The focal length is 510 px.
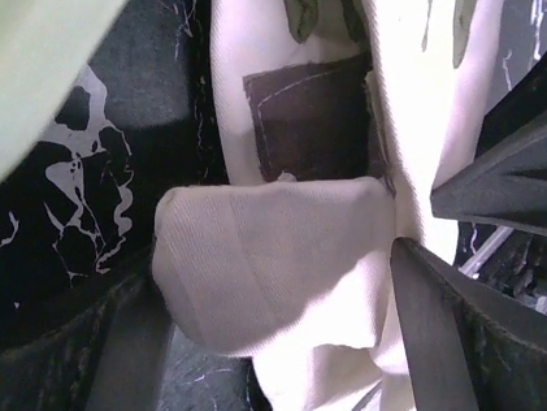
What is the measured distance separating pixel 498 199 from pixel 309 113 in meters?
0.09

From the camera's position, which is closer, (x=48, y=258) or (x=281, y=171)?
(x=48, y=258)

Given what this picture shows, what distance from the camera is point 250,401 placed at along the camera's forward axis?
0.20 metres

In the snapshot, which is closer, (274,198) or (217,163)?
(274,198)

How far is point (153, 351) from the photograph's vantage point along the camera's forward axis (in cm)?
12.2

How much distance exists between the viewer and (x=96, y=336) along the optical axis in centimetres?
8.8

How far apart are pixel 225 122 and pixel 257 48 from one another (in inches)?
0.98

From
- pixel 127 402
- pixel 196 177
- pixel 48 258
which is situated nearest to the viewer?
pixel 127 402

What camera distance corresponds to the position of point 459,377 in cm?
9.2

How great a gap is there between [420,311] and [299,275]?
0.04 metres

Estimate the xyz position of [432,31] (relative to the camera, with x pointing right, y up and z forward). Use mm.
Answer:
(58, 63, 180)

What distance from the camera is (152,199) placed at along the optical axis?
145 mm

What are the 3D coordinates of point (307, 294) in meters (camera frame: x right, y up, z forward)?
(0.009, -0.025, 0.143)

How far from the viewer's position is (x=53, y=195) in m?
0.12

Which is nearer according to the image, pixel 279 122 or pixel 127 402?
pixel 127 402

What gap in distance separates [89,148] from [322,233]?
0.07 metres

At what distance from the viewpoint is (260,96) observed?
16.0 centimetres

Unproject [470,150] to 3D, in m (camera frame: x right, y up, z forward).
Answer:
(0.089, 0.025, 0.226)

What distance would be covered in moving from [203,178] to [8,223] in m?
0.06

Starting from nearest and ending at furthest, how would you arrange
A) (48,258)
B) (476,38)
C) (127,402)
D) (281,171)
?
(127,402) < (48,258) < (281,171) < (476,38)

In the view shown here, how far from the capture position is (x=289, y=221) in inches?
5.43

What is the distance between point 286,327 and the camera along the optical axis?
14.1 centimetres

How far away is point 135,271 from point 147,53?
0.06m
